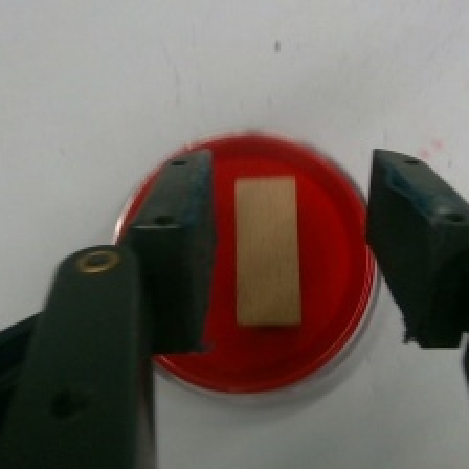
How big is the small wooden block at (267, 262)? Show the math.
Real size ≈ 3.9 cm
Opposite edges: (266, 179), (269, 325)
Apparent size = √((269 - 266)² + (325 - 179)²) = 146 px
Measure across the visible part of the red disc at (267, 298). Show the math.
Real size ≈ 7.2 cm
Opposite edges: (257, 389), (287, 140)
Apparent size = √((287 - 257)² + (389 - 140)²) = 251 px
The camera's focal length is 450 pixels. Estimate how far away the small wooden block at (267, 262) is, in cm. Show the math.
Distance = focal length × real size / apparent size = 450 × 3.9 / 146 = 12.0 cm
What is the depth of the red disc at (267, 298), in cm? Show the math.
Distance = focal length × real size / apparent size = 450 × 7.2 / 251 = 12.9 cm
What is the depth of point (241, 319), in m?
0.122
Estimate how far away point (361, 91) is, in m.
0.155
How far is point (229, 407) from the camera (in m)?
0.135
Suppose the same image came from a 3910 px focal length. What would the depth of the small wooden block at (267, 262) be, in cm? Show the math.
Distance = focal length × real size / apparent size = 3910 × 3.9 / 146 = 104.4 cm
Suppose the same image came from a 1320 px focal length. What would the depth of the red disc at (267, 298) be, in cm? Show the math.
Distance = focal length × real size / apparent size = 1320 × 7.2 / 251 = 37.9 cm
